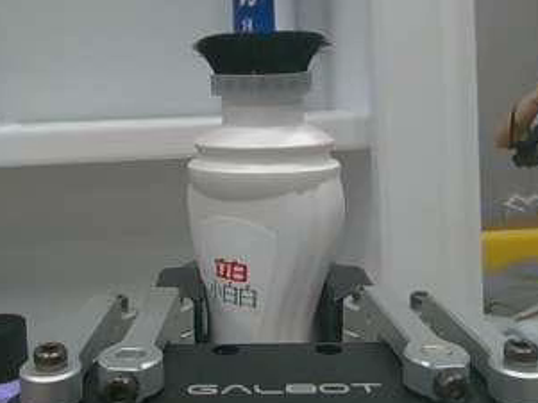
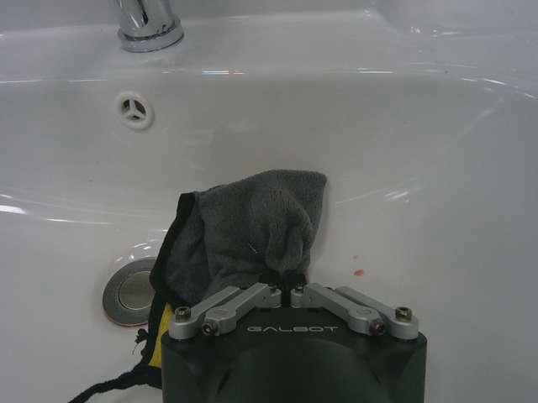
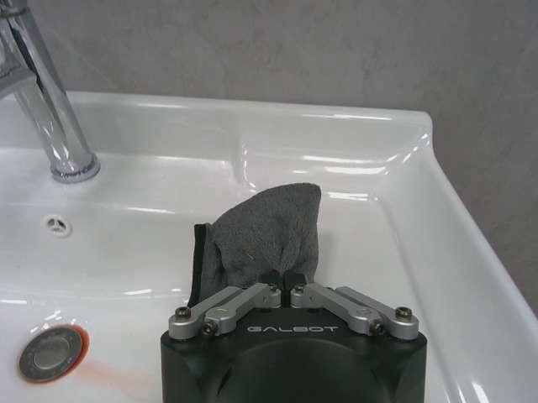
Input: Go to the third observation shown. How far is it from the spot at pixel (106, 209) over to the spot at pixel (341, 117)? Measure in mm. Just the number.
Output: 263
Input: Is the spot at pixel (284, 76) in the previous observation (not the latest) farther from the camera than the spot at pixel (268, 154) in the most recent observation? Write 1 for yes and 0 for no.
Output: 0
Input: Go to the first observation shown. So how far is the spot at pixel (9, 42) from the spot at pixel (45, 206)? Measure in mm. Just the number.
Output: 101
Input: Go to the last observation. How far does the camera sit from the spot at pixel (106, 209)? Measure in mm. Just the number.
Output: 329
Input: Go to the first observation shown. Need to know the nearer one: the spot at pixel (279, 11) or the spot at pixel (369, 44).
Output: spot at pixel (369, 44)
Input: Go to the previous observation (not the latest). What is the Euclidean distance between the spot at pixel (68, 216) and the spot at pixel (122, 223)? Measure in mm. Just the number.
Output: 56
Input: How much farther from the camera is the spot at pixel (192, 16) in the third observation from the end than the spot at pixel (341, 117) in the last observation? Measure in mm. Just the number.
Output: 62
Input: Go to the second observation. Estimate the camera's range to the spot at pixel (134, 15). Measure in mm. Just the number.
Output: 249
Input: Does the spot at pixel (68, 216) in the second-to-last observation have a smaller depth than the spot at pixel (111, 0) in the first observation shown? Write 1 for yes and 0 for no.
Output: 1
